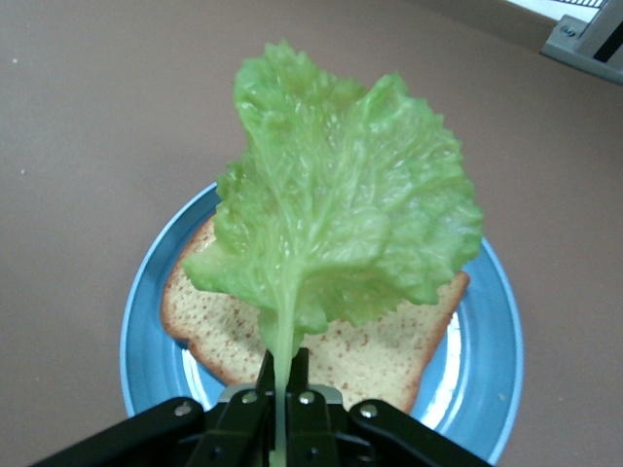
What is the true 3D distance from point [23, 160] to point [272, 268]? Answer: ~22.3 cm
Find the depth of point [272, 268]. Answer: ~13.6 cm
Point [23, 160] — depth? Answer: ~25.1 cm
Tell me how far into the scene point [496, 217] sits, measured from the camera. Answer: ~23.8 cm
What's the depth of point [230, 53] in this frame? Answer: ~29.3 cm
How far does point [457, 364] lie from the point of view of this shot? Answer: ~19.3 cm
